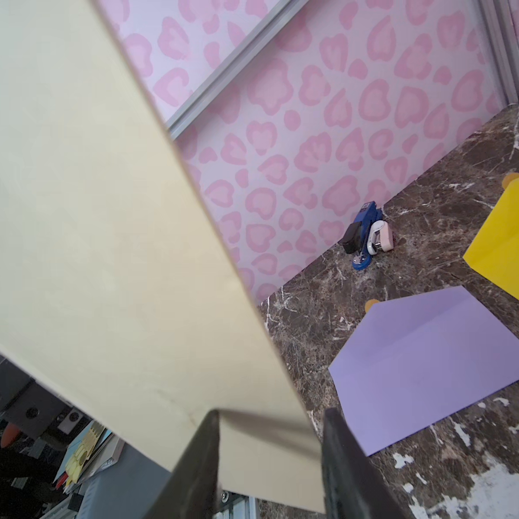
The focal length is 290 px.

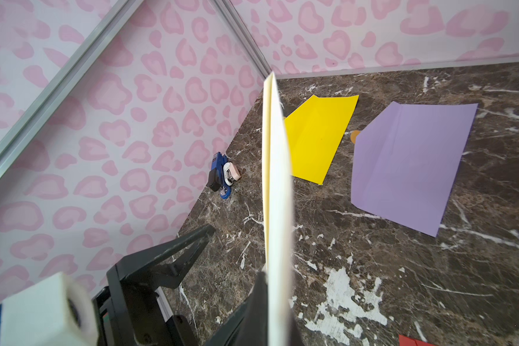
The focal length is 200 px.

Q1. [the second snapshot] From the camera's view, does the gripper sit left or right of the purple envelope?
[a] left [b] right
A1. a

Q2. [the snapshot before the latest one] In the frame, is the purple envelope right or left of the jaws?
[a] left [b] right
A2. b

